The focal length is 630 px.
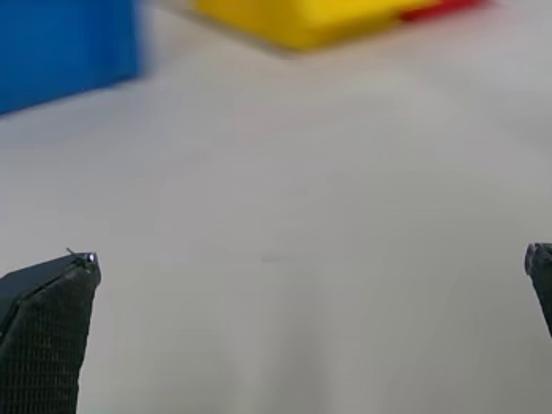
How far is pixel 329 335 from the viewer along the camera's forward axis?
0.21 m

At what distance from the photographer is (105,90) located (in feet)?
1.32

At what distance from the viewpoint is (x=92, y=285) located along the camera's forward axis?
98mm

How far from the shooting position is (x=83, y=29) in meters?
0.36

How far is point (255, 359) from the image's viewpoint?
0.20 meters

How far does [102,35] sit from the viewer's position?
0.38 m

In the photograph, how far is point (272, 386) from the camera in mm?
190

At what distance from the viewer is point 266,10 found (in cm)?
43.8
